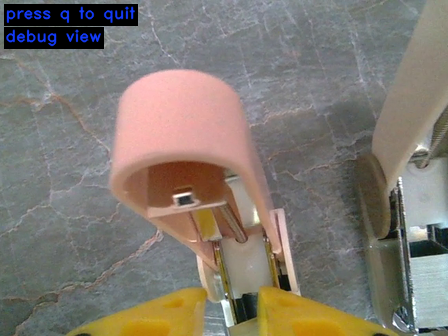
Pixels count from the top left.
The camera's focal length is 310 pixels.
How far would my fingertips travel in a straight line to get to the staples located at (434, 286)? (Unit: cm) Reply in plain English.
The distance from the fingertips to the staples located at (434, 286) is 5.9 cm.
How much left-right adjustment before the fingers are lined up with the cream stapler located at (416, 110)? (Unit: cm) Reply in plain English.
Measured sideways from the fingers, the position of the cream stapler located at (416, 110) is 3.5 cm to the right.
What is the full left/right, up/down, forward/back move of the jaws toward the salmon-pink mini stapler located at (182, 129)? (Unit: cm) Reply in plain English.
To touch the salmon-pink mini stapler located at (182, 129), the robot must shift its gripper 0.7 cm to the left, 6.0 cm up and 2.5 cm back.
